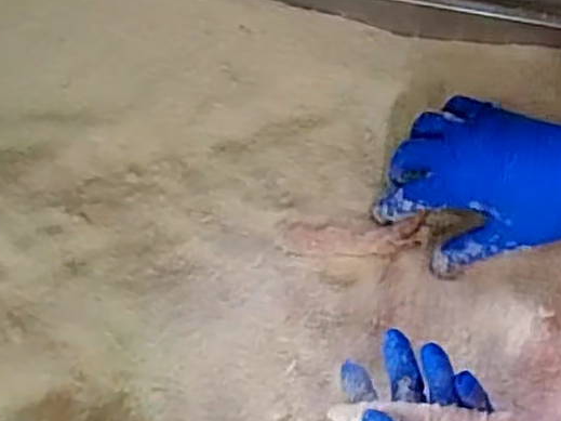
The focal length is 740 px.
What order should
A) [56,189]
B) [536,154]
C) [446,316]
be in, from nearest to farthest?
[536,154] < [446,316] < [56,189]

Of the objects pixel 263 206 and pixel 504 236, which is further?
pixel 263 206

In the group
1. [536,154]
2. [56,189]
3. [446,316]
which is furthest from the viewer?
[56,189]

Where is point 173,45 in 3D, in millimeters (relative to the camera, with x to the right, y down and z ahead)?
(-79, -122, 555)

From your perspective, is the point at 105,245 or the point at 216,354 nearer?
the point at 216,354

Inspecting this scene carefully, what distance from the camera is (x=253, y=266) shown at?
0.511 metres

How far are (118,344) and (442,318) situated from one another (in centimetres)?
22.5

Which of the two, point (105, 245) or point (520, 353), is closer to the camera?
point (520, 353)

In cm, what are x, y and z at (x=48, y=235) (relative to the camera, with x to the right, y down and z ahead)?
(-16.5, 1.8, 53.9)

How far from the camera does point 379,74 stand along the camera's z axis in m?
0.539

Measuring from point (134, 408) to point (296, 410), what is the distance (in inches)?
4.33

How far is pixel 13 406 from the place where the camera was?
52.0 centimetres

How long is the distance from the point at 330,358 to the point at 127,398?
140mm

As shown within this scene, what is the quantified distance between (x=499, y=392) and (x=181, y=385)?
0.206 metres

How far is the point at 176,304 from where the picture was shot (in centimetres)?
51.1

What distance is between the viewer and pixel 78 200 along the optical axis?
1.835ft

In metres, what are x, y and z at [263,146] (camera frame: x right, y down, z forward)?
(-0.012, -0.047, 0.544)

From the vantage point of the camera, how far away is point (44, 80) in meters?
0.570

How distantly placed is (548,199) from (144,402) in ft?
0.955

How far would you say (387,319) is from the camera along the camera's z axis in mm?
500

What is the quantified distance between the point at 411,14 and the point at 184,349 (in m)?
0.289

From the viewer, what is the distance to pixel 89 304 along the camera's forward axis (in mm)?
528

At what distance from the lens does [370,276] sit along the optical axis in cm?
50.7
